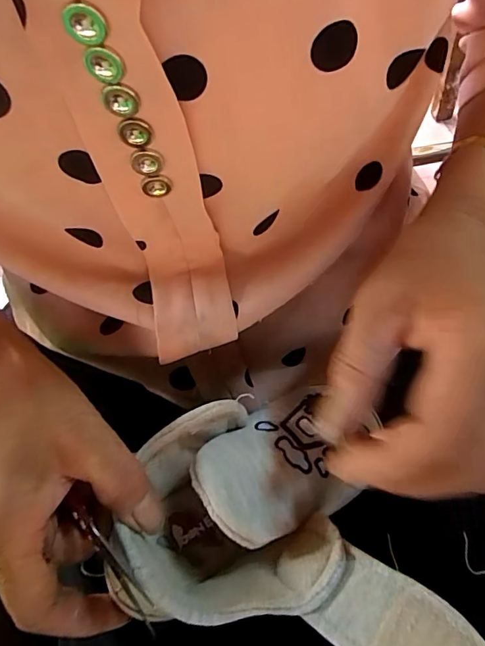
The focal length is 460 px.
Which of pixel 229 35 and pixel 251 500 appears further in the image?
pixel 251 500

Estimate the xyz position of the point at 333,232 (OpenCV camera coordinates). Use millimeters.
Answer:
(49, -48, 236)

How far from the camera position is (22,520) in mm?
195

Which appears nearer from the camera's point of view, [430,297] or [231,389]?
[430,297]

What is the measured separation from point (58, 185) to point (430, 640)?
23.0 cm

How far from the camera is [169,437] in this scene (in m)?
0.224

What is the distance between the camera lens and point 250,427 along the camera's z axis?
0.244 metres

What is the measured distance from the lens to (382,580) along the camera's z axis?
0.190 metres

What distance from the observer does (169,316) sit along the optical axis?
0.753 feet

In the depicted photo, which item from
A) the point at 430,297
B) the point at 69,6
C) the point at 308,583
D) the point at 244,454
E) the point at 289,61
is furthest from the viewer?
the point at 244,454

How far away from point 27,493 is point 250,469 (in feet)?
0.299

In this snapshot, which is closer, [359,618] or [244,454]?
[359,618]

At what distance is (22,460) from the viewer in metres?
0.199

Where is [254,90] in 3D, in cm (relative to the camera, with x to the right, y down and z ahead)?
(0.4, -8.4, 15.9)

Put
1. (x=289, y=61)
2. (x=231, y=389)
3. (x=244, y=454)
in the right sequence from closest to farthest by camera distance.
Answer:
1. (x=289, y=61)
2. (x=244, y=454)
3. (x=231, y=389)

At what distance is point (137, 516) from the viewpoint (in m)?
0.208

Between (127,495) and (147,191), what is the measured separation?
12.8cm

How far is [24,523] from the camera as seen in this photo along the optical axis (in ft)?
0.642

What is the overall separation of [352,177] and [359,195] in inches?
0.46

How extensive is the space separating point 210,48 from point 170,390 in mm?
215

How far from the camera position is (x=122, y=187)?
188 millimetres

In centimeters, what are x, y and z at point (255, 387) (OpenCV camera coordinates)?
(0.9, 4.1, 30.0)

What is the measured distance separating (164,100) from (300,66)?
48 mm
